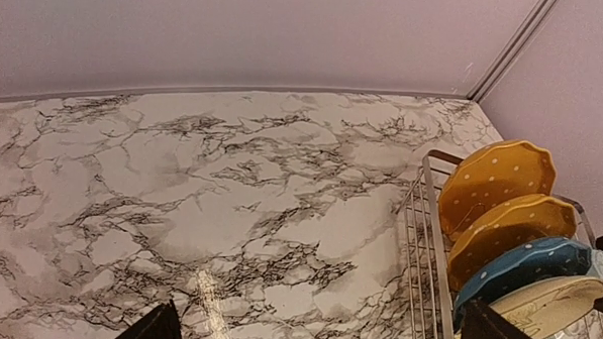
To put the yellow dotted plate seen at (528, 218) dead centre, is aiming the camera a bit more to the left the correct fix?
no
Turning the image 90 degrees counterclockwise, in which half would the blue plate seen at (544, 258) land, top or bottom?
top
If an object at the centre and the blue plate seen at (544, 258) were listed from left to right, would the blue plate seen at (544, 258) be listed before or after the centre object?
after
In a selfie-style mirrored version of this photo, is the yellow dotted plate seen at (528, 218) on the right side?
no
